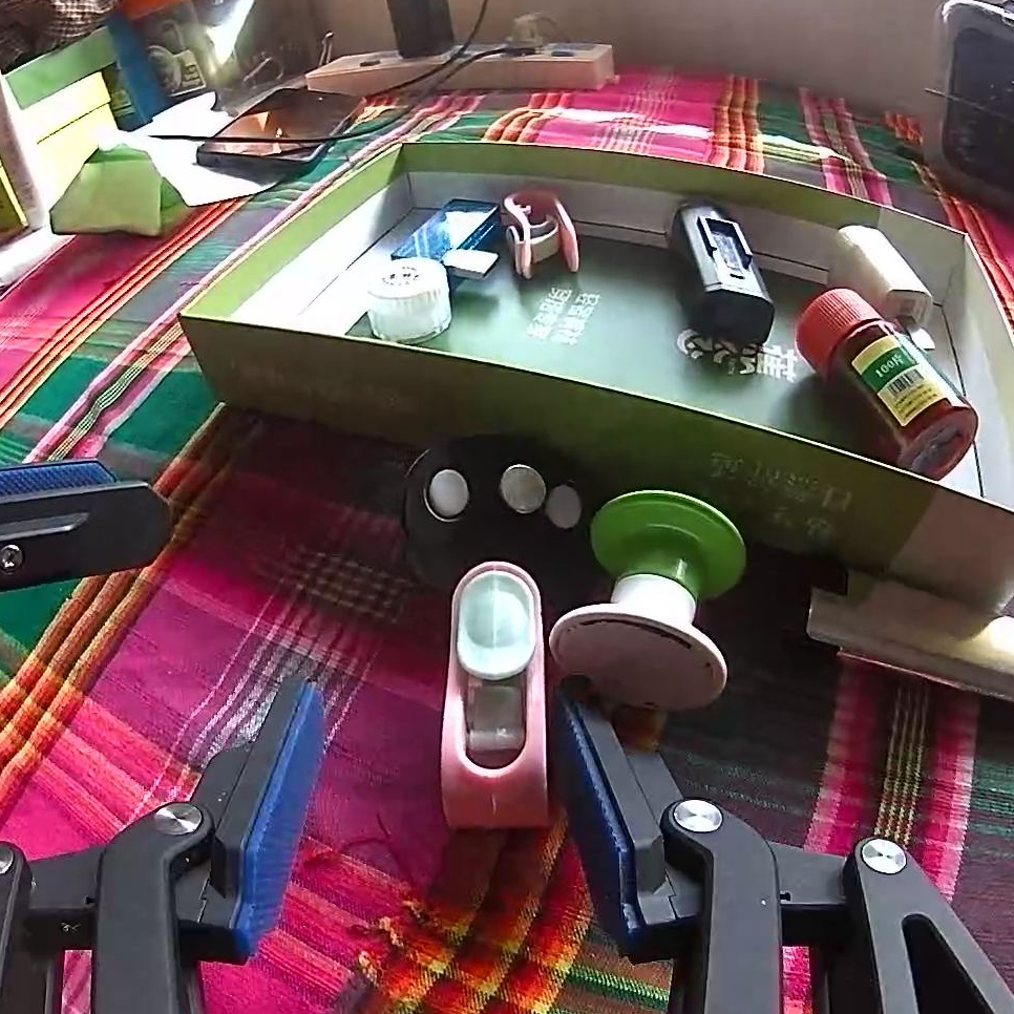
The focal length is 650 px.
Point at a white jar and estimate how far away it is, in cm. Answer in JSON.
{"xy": [408, 301], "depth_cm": 19.3}
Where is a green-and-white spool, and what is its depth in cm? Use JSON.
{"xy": [650, 585], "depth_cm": 11.5}
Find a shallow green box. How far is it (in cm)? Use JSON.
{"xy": [540, 401], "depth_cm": 14.0}
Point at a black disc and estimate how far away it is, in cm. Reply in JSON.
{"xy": [498, 501], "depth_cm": 13.9}
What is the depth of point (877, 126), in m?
0.327
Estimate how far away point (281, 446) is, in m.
0.189
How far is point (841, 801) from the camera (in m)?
0.103
